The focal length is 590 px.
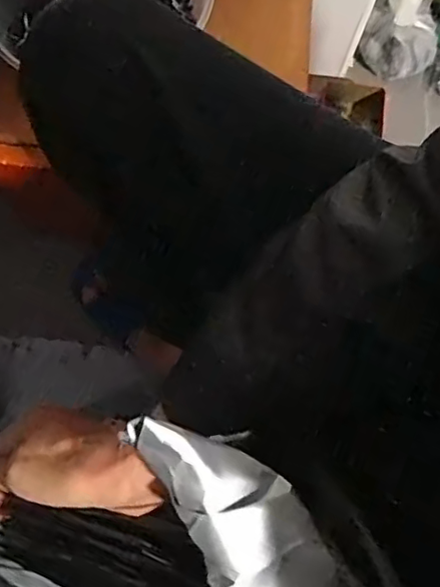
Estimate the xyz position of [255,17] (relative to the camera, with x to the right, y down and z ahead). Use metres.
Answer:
(0.041, -0.331, 0.676)

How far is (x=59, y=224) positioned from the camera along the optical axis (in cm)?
88.6

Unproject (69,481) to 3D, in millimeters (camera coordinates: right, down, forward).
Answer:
(-91, 109, 366)

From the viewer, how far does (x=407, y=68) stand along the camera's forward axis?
2.846 feet

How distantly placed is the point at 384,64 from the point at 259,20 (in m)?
0.299

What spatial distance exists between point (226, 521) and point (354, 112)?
0.747 metres

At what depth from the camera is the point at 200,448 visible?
0.296 meters

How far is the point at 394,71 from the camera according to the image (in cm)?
88.1

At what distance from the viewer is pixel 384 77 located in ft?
2.984

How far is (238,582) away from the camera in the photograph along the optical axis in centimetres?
30.6

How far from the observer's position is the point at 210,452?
0.299 m

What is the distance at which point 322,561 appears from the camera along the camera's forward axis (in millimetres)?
321

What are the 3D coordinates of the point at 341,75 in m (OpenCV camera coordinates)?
(0.194, -0.357, 0.933)

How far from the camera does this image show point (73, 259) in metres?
0.903
